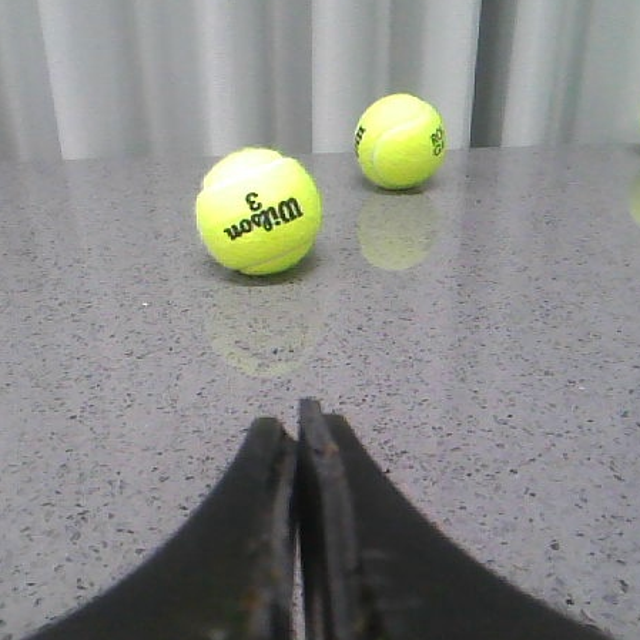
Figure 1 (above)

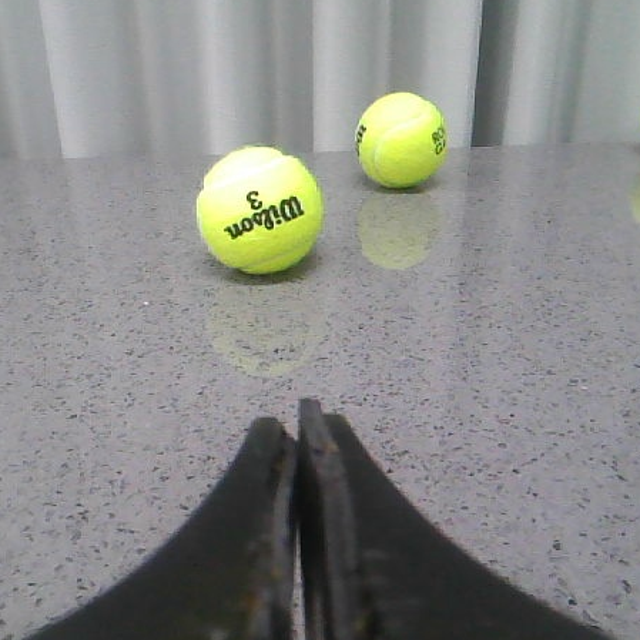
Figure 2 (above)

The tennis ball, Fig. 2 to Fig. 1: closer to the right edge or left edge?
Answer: Left edge
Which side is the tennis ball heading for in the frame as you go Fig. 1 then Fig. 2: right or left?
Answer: Right
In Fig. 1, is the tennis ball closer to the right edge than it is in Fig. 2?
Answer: No
